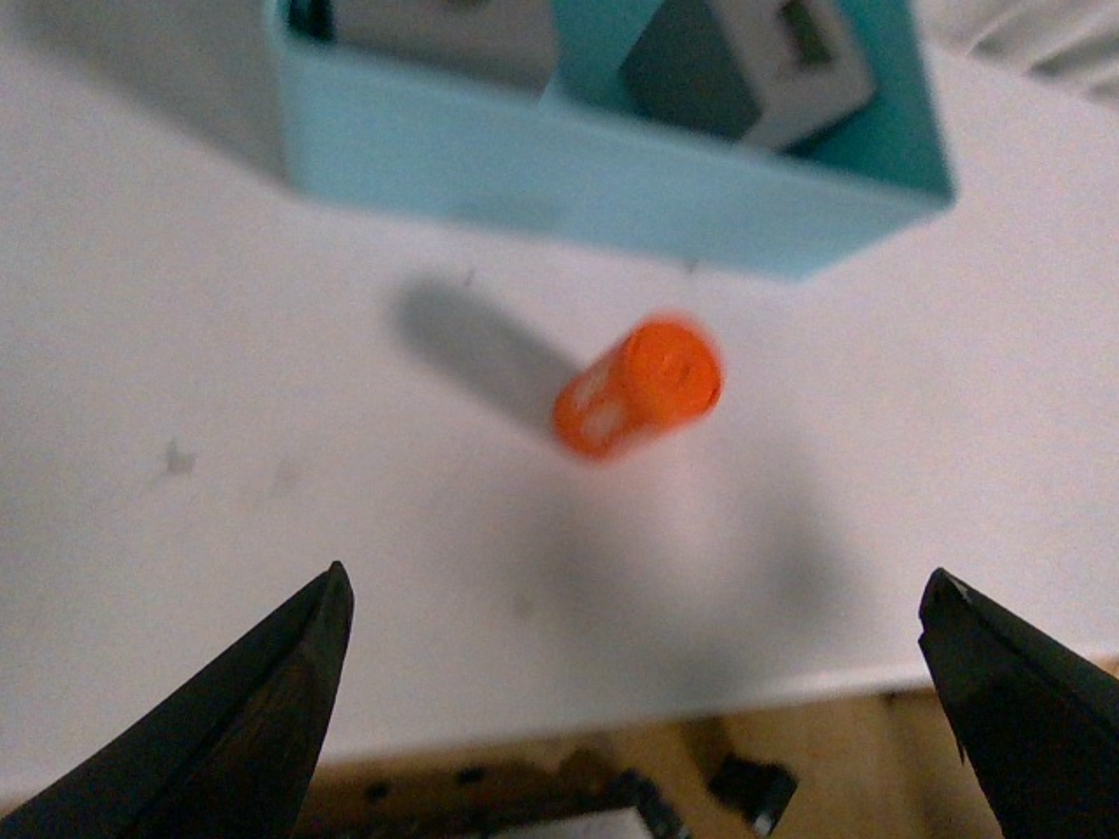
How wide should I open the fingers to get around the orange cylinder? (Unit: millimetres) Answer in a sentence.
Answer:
That'd be about 41mm.
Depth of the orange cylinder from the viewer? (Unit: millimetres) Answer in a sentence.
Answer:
The orange cylinder sits about 276mm away.
